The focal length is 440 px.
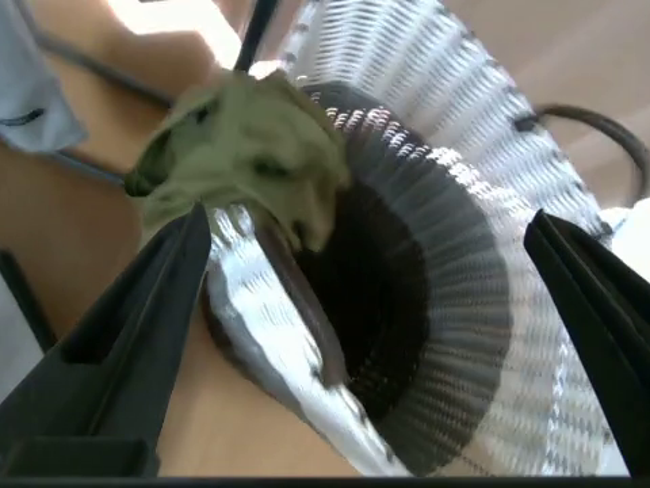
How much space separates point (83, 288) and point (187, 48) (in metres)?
0.424

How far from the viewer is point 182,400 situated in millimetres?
696

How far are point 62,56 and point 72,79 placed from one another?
37 mm

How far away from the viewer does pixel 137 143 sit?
706 millimetres

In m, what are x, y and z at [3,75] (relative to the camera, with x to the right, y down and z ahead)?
(-0.295, -0.155, 0.412)

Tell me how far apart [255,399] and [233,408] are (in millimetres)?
37

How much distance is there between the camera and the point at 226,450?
706mm

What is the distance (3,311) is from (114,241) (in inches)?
11.35

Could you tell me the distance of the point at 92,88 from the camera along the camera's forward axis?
2.257ft

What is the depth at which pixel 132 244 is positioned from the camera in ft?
2.333

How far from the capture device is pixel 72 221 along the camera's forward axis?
2.220 ft

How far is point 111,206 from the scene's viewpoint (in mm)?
702

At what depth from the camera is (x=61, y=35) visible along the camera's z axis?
2.238ft

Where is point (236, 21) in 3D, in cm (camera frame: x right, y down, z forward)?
(-15.6, -39.4, 78.5)

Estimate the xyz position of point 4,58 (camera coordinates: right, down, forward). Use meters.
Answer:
(-0.286, -0.166, 0.402)

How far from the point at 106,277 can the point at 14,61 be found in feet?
1.163

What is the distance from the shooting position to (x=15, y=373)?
0.412 metres
